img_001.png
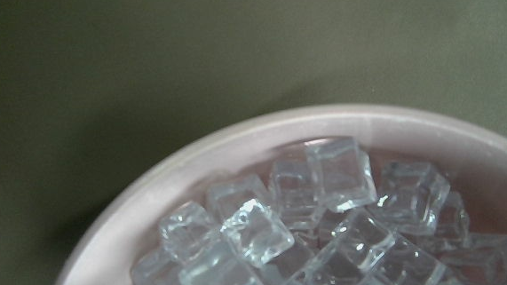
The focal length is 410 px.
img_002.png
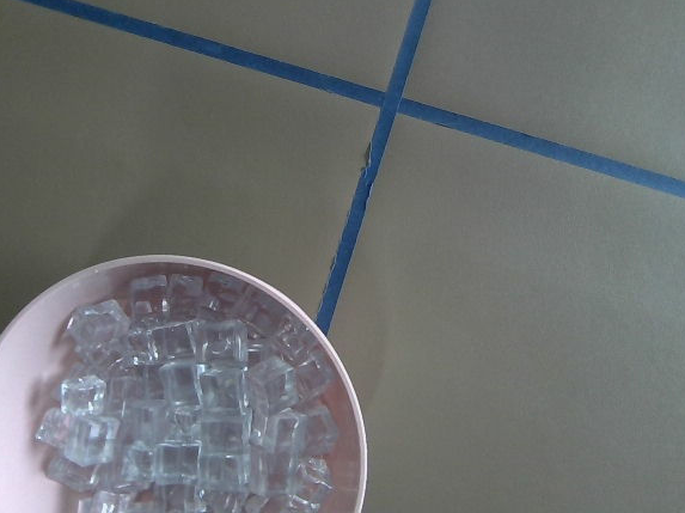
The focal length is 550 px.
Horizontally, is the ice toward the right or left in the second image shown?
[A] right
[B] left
B
